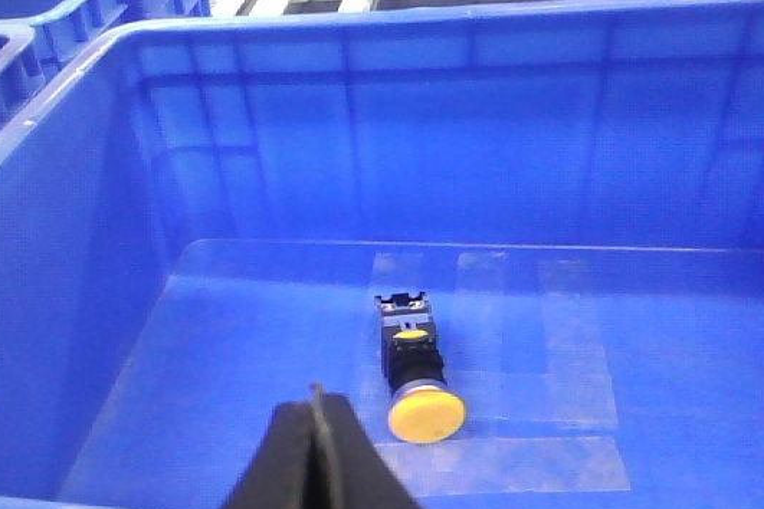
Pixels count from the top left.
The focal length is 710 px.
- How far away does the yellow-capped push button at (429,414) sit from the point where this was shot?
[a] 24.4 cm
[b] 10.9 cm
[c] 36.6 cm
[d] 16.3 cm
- [c]
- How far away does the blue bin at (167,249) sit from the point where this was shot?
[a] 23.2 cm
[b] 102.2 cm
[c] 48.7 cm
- [c]
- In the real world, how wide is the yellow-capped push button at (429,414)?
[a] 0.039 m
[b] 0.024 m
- [a]
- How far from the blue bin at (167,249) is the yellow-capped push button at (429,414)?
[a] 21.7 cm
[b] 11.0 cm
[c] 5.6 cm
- [a]
